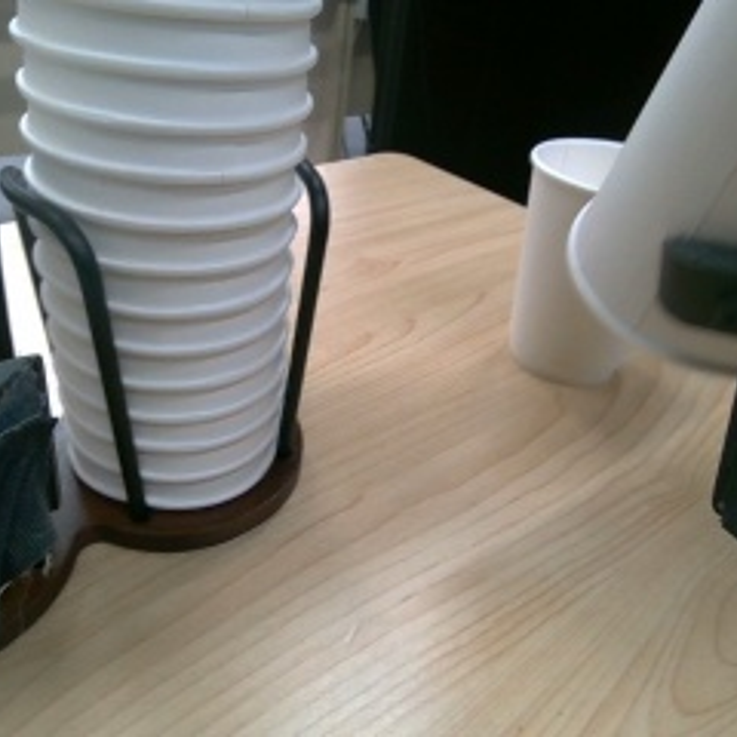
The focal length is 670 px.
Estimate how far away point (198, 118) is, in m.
0.172
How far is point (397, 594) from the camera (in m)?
0.243
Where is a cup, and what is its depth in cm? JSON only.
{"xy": [566, 348], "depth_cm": 34.7}
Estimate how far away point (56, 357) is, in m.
0.236
